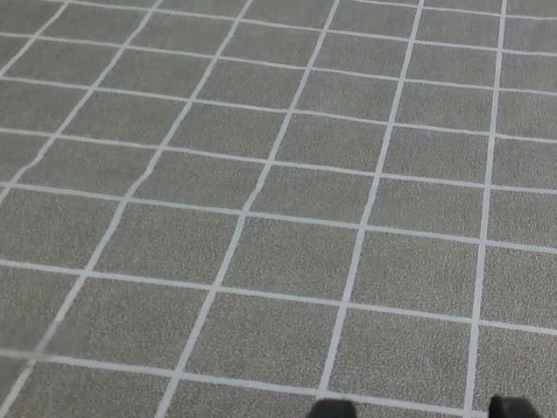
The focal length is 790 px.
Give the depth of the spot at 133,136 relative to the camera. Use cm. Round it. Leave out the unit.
38
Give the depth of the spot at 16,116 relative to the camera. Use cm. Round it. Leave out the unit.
39
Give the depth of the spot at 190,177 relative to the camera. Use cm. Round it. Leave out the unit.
35
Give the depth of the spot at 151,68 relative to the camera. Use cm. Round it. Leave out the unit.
42
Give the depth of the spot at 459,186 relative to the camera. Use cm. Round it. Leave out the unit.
34
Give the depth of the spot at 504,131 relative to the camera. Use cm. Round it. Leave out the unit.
37
